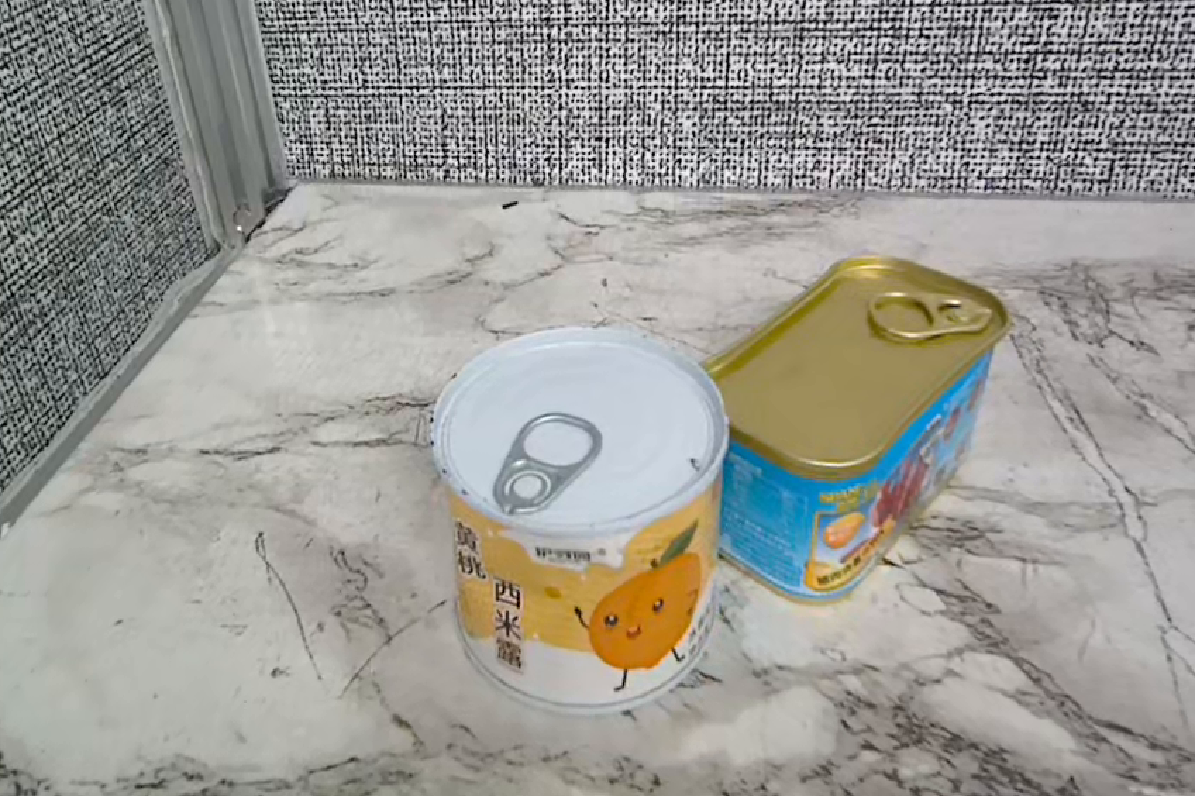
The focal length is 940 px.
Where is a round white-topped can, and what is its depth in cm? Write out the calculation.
Position in the image: (577, 527)
Endpoints: (451, 516), (719, 525)
Size in pixels = √((719 − 451)² + (525 − 516)²) = 268 px
Real size ≈ 6.3 cm
Depth = focal length × real size / size in pixels = 940 × 6.3 / 268 = 22.1 cm
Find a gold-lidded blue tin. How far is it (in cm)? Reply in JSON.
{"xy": [858, 428], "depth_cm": 24.3}
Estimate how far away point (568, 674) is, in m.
0.230
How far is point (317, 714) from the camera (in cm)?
24.2
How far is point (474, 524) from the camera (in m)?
0.219
